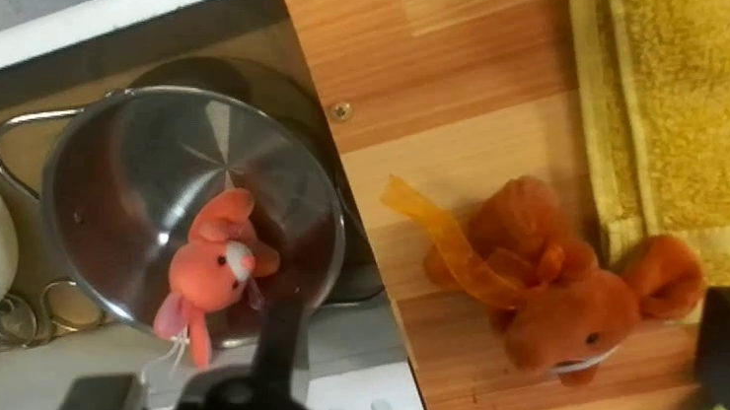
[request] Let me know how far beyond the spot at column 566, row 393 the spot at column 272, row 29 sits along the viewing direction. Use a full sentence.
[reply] Seen from the camera, the spot at column 272, row 29 lies further off than the spot at column 566, row 393 by about 5.9cm.
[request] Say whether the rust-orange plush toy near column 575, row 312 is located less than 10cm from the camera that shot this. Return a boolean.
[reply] False
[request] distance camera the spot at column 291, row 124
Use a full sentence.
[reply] The camera sees the spot at column 291, row 124 at a depth of 29.5cm.
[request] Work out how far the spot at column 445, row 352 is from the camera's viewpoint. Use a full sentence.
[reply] The distance from the camera to the spot at column 445, row 352 is 27.2cm.
